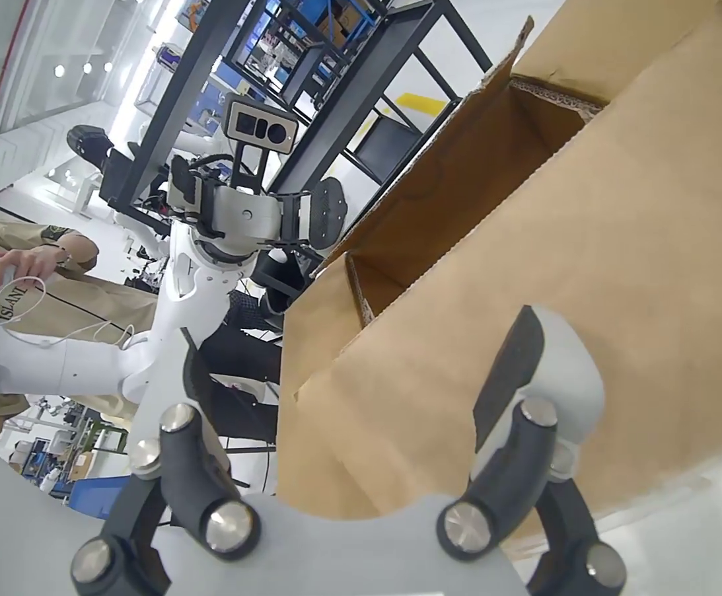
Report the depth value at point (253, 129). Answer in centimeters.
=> 29.3 cm.
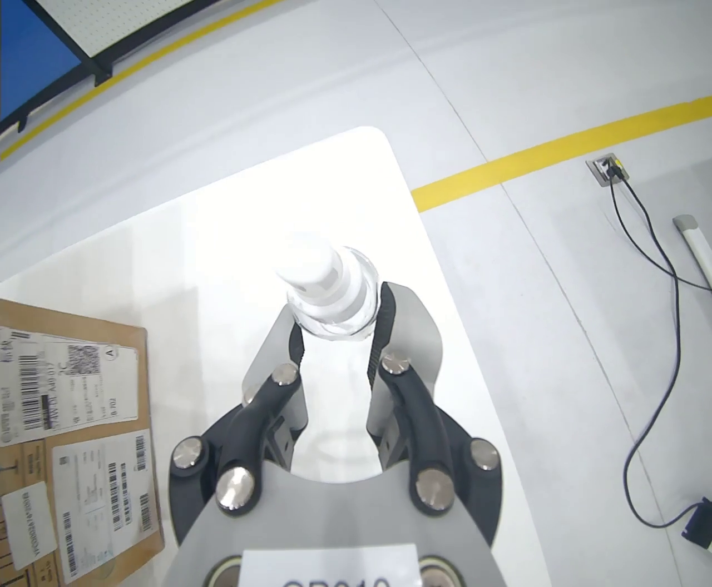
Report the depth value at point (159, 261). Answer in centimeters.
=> 32.4 cm.
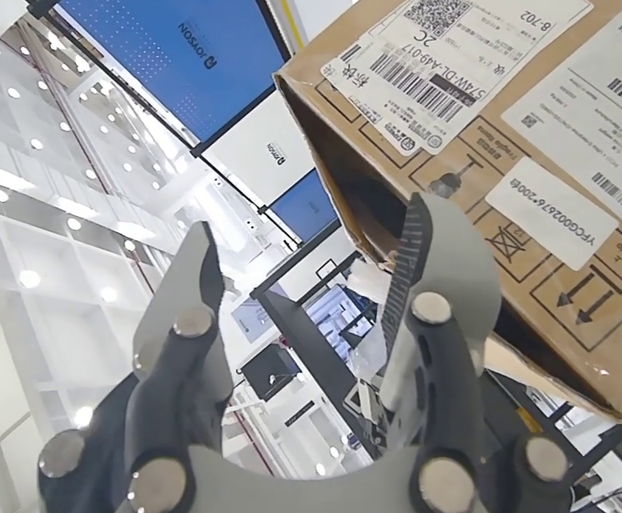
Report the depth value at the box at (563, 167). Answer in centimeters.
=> 16.7 cm.
